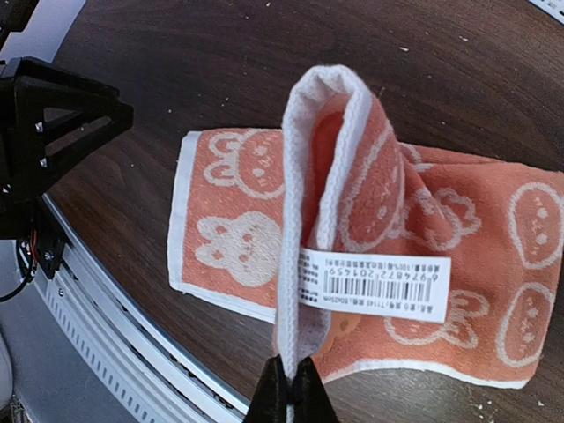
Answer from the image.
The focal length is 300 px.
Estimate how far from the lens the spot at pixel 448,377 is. 15.8cm
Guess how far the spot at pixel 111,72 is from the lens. 27.4cm
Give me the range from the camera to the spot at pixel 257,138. 19.7cm
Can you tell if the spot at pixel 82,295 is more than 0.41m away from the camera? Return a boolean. False
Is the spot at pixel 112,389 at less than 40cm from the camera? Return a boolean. True
